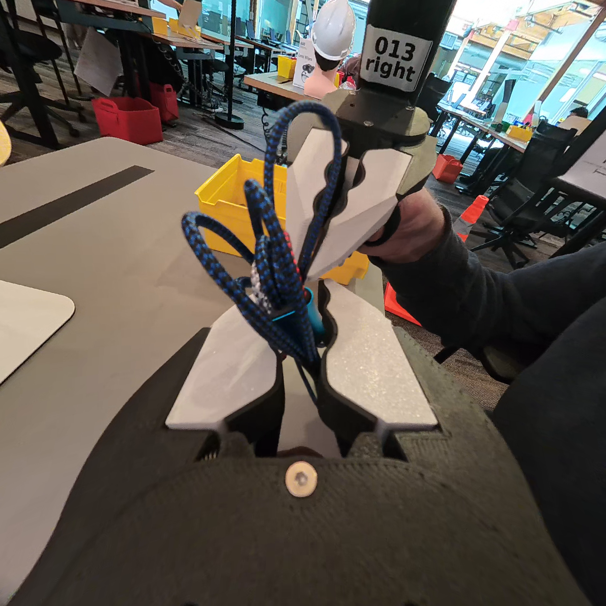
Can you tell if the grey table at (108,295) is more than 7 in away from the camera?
Yes

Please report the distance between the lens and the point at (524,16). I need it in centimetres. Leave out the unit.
476.7

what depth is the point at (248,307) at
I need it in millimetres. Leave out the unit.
71

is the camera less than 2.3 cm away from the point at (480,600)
No

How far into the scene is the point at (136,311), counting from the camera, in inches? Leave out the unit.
13.2

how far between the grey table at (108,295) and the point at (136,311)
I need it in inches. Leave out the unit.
1.9

